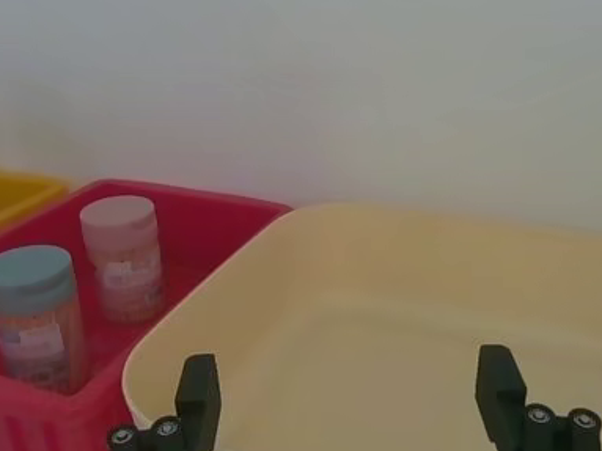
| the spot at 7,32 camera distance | 51 cm |
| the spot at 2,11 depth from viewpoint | 51 cm |
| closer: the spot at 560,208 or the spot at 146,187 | the spot at 560,208 |
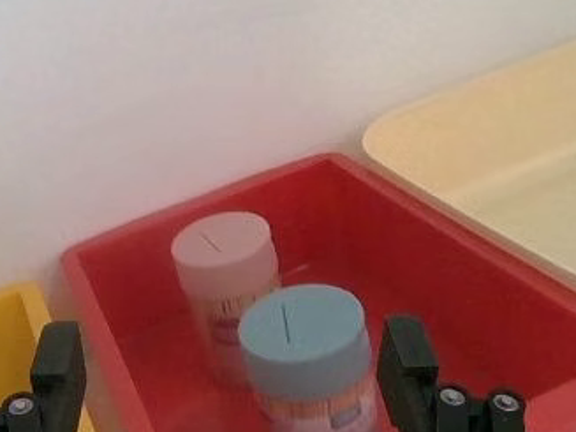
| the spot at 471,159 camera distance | 52 cm |
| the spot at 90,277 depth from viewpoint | 40 cm |
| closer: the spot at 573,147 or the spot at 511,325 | the spot at 511,325 |
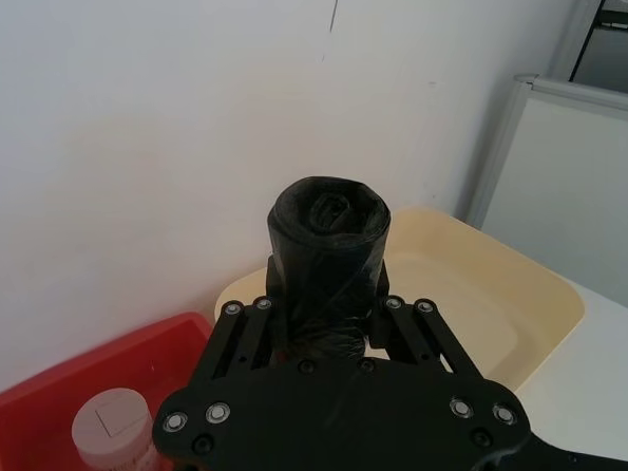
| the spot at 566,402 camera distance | 46 cm |
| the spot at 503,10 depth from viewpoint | 61 cm |
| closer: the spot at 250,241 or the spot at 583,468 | the spot at 583,468 |
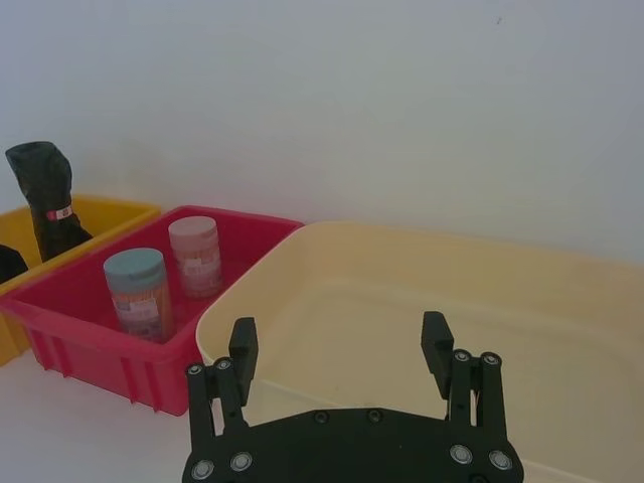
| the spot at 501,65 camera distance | 35 cm |
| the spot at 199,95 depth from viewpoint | 46 cm |
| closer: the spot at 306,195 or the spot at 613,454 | the spot at 613,454 |
